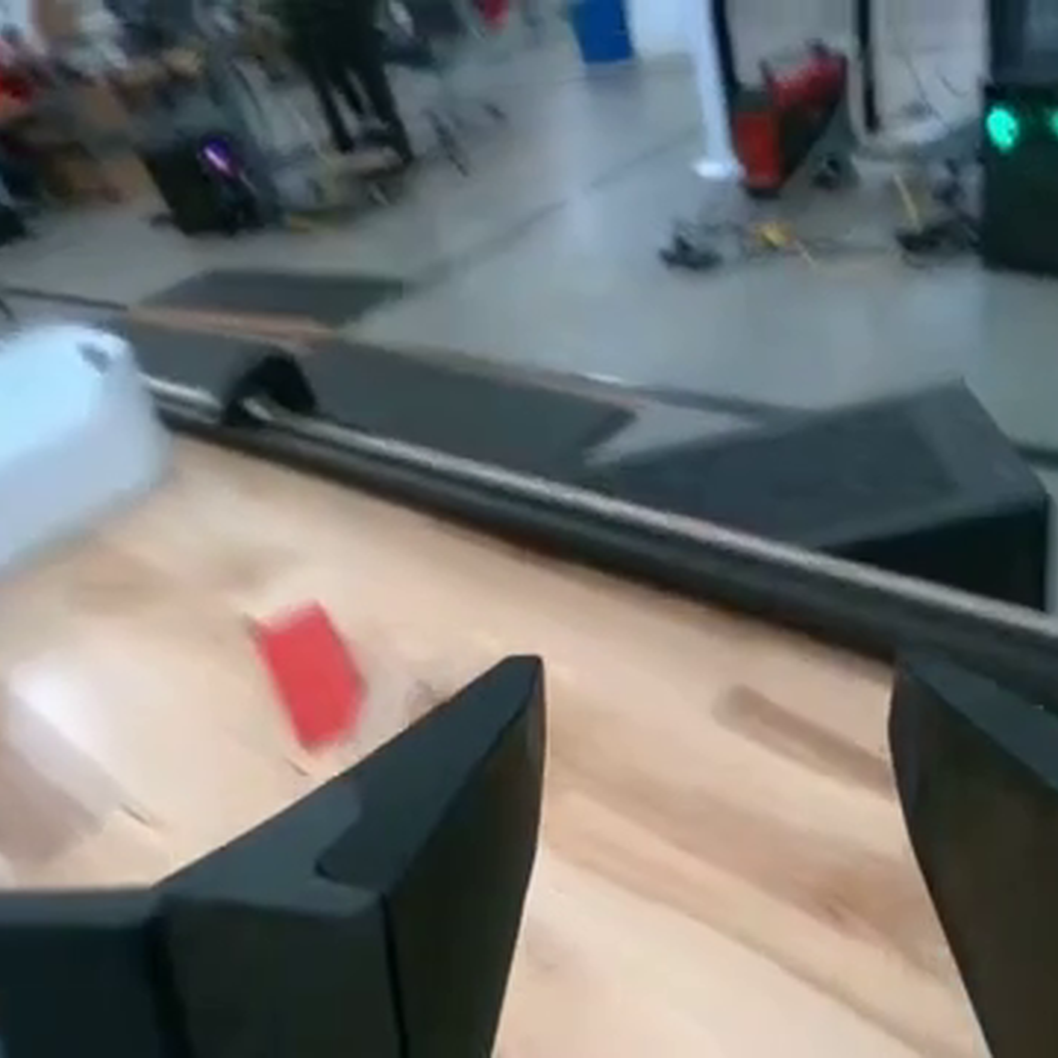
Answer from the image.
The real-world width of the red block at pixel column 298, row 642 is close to 1.3 in.
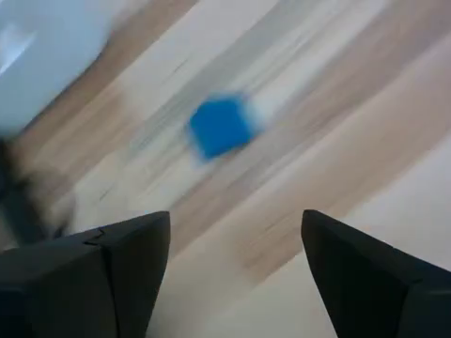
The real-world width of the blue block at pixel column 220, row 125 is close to 1.5 in.
